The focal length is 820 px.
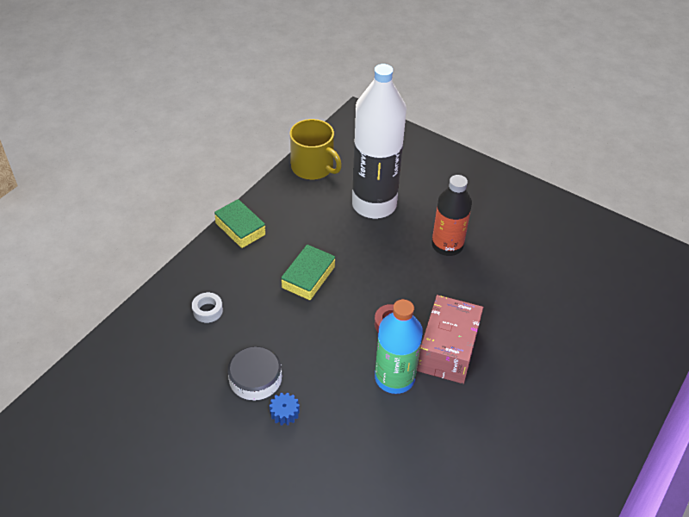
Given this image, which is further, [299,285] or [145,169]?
[145,169]

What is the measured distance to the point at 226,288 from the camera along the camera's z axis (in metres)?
1.448

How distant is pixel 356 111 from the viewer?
141.7cm

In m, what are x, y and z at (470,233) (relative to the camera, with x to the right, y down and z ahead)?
(0.239, -0.048, 1.550)

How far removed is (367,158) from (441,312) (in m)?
0.317

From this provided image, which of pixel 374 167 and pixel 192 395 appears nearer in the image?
pixel 192 395

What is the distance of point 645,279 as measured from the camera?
1484mm

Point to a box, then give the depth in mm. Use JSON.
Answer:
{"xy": [450, 339], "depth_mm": 1305}

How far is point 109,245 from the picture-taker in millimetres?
2413

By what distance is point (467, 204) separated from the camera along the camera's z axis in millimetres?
1429

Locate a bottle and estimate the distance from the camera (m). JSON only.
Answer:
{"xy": [398, 349], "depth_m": 1.221}

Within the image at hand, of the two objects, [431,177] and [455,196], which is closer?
[455,196]

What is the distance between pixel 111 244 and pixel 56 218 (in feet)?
0.694

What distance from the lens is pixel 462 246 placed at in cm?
150.6

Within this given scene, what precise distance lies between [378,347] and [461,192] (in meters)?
0.330

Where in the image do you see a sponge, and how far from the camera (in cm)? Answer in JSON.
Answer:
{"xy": [239, 223], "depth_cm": 151.1}

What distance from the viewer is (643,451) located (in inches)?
49.38

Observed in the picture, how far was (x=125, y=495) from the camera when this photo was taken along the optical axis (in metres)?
1.188

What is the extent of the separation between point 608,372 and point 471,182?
48.5 centimetres

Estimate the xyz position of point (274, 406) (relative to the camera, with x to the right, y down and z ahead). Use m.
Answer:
(-0.109, 0.229, 1.267)
